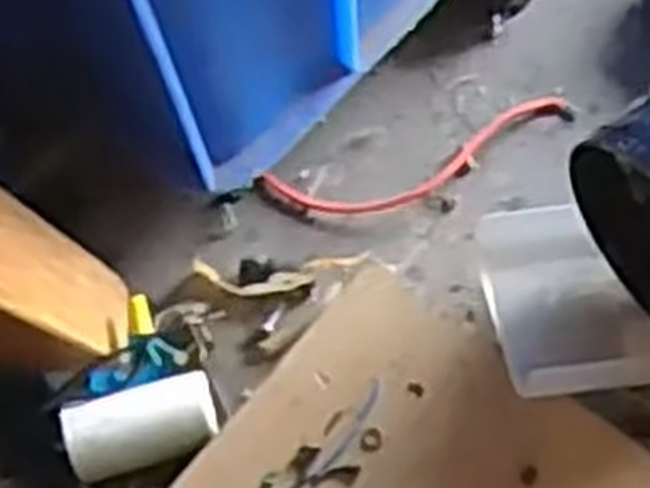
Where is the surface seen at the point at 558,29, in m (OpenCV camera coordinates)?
(0.112, -0.103, 0.620)

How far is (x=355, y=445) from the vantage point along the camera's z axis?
512 mm

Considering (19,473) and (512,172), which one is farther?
(512,172)

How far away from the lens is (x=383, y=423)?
0.515 metres

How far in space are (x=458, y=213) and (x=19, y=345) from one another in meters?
0.199

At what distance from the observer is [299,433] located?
0.517 meters

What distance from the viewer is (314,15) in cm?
52.7

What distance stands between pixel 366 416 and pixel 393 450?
0.71 inches

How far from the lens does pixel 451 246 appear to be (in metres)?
0.571

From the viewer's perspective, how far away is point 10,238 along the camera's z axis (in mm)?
475

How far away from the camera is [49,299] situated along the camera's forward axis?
1.620ft

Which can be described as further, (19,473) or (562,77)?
(562,77)

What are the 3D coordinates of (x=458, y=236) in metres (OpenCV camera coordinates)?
(0.059, -0.003, 0.573)

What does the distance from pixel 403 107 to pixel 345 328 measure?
0.124m

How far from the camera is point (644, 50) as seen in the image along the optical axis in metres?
0.609

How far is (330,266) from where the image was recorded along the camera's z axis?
568 millimetres

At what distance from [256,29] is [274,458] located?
16.6 centimetres

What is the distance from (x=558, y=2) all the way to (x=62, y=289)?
28.1 cm

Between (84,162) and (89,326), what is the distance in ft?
0.304

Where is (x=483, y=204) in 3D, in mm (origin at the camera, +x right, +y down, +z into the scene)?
(71, -18, 581)
